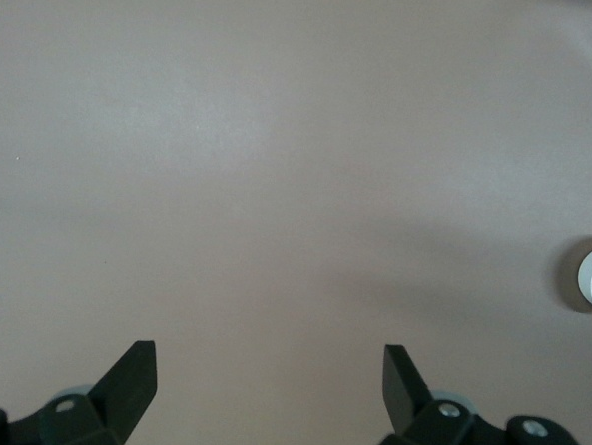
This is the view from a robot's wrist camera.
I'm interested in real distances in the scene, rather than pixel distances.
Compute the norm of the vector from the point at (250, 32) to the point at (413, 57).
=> Around 9.5 inches
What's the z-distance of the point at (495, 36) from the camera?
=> Around 21.5 inches
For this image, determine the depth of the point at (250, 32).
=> Around 22.0 inches
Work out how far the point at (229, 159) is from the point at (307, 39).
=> Around 8.2 inches
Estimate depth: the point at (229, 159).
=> Around 23.0 inches
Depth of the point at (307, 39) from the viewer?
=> Around 22.0 inches
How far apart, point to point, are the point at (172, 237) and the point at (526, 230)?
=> Around 21.3 inches
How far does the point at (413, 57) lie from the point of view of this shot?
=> Around 21.8 inches
